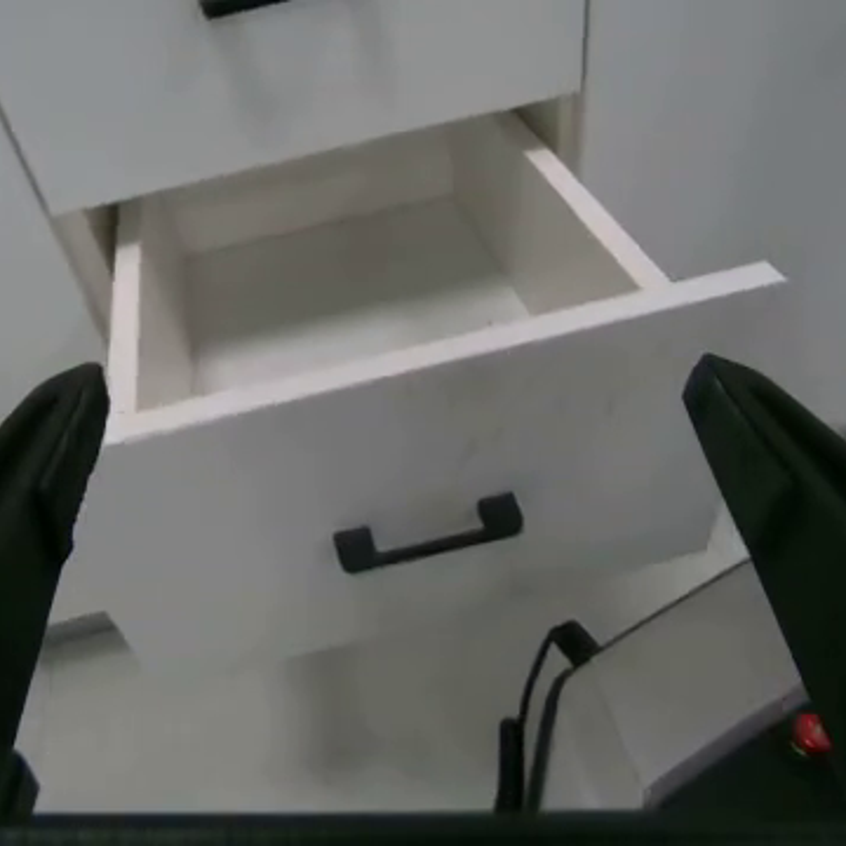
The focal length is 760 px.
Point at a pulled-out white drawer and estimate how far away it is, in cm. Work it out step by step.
Pixel: (158, 97)
Edge pixels: (3, 106), (513, 106)
Size in the image = 513 - 3 = 510 px
Actual size ≈ 32.4 cm
Depth = focal length * actual size / size in the image = 760 * 32.4 / 510 = 48.3 cm
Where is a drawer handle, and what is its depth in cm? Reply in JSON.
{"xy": [499, 513], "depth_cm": 41.1}
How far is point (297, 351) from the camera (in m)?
0.617
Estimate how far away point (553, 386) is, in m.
0.363
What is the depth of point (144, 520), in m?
0.370
